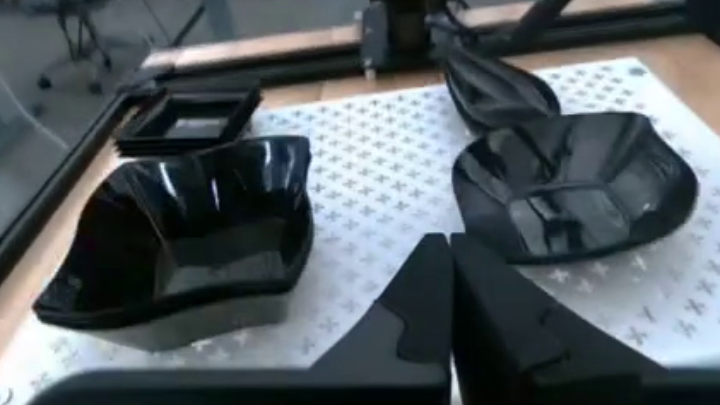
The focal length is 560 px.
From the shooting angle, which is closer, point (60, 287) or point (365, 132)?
point (60, 287)

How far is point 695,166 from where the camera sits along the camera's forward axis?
23.9 cm

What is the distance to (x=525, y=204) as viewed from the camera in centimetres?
19.9

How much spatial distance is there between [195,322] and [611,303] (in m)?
0.143

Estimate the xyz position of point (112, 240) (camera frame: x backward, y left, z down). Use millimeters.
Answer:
(-226, 97, 14)

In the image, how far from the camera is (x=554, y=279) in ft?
0.667

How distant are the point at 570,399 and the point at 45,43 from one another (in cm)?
412.0

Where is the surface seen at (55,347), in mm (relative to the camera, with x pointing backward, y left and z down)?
(-224, 116, 55)

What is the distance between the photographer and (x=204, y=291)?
17.8 cm

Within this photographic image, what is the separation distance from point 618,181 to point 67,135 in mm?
2897

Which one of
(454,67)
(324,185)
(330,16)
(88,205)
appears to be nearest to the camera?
(88,205)

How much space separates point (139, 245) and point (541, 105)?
192mm

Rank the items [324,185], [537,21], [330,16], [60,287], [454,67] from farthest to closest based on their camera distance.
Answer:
[330,16] > [537,21] > [454,67] > [324,185] > [60,287]

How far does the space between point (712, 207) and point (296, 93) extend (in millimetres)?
529

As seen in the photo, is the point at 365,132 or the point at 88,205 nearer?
the point at 88,205

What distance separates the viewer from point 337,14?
10.734 feet

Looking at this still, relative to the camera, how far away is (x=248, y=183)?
0.770ft

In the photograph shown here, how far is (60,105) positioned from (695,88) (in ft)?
10.049

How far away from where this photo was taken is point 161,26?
11.500 feet

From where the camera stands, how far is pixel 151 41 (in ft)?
10.939

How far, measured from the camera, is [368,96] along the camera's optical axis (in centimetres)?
34.3

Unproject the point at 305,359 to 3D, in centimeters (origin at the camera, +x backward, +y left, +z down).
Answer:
(-19.7, 1.8, 5.4)

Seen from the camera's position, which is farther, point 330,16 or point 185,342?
point 330,16
